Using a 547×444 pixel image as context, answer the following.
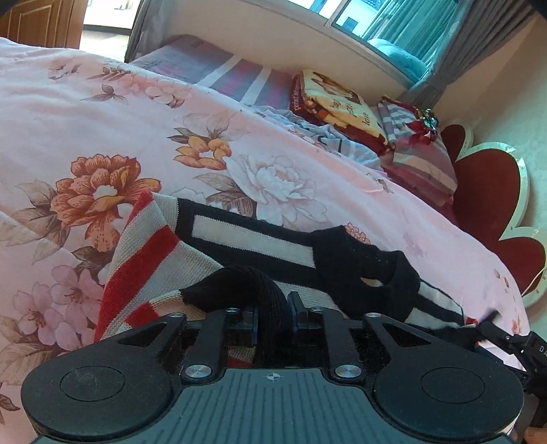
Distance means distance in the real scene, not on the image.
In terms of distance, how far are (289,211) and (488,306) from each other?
0.46 m

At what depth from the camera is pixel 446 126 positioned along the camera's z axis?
4.815 feet

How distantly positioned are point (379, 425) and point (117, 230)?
0.628 feet

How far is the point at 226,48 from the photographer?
1.28 m

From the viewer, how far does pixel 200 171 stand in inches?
9.04

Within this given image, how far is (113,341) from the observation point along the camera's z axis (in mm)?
68

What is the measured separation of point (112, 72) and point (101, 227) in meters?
0.26

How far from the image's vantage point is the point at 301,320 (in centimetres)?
10.8

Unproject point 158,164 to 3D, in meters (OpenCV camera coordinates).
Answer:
(-0.107, -0.067, 0.212)

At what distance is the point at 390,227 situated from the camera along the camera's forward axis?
0.32m

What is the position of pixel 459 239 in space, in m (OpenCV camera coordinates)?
(0.395, 0.005, 0.441)

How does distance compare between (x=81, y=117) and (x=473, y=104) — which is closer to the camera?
(x=81, y=117)

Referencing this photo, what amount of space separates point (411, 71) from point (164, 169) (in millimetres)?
2093

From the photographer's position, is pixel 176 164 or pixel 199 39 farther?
pixel 199 39

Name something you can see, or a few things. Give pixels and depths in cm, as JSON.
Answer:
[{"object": "small striped knit sweater", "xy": [246, 239], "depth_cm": 20.2}, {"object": "black collar", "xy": [359, 259], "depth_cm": 24.5}, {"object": "pink floral bedspread", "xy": [103, 112], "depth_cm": 21.1}, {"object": "red heart-shaped headboard", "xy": [485, 191], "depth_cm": 107.6}]

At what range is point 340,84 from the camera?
1372 mm

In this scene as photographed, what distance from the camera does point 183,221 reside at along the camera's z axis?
0.577ft

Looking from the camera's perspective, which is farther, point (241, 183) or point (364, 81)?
point (364, 81)
